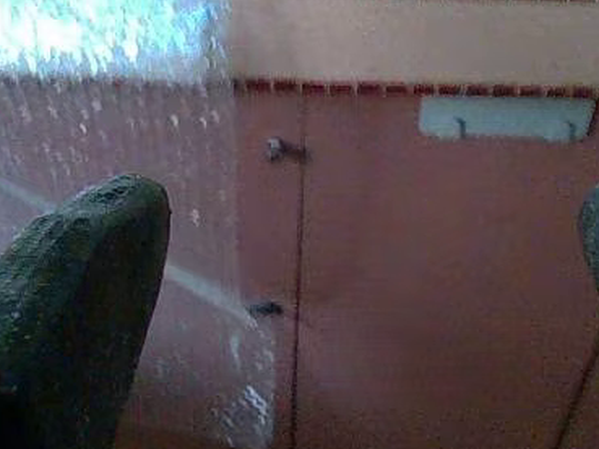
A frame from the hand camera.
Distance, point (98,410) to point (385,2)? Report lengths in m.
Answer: 0.393 metres
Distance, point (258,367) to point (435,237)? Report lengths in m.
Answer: 0.220 metres
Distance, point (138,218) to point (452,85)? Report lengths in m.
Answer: 0.407 metres
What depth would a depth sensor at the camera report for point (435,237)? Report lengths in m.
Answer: 0.620 metres
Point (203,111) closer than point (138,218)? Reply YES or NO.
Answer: NO
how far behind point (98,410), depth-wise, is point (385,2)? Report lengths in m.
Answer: 0.345 metres
